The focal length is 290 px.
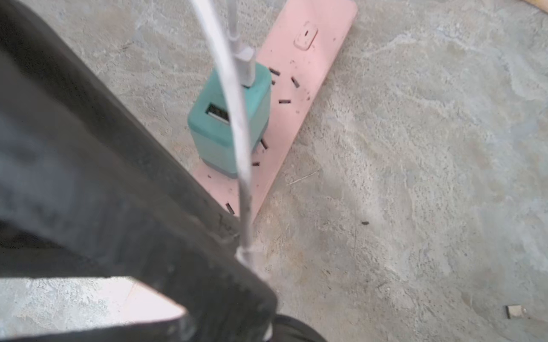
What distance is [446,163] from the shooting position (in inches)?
8.57

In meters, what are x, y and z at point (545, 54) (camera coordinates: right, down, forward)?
(0.201, -0.078, 0.250)

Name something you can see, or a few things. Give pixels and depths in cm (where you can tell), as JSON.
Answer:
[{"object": "pink power strip", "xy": [310, 49], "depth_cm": 19.9}, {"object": "thin white cable", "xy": [233, 94]}, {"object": "teal USB adapter", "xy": [223, 119]}]

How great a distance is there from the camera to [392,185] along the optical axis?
0.687 feet

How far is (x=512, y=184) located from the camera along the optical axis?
0.217 meters

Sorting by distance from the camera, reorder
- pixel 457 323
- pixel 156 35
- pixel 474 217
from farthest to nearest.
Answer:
pixel 156 35 → pixel 474 217 → pixel 457 323

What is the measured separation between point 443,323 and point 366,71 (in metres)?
0.173

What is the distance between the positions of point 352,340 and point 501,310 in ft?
0.333

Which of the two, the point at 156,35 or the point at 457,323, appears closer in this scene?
the point at 457,323

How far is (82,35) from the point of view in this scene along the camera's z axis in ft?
0.731

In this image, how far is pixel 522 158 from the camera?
0.224 m

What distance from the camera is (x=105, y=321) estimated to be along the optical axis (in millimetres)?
165

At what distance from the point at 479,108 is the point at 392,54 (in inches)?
2.86

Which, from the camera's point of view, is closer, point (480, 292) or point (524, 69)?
point (480, 292)

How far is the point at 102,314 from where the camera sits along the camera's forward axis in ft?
0.544

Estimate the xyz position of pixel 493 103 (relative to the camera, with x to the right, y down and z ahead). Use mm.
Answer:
(158, -43, 235)

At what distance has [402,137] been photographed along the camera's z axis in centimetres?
22.0

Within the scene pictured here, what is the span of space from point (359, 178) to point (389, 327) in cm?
9.5
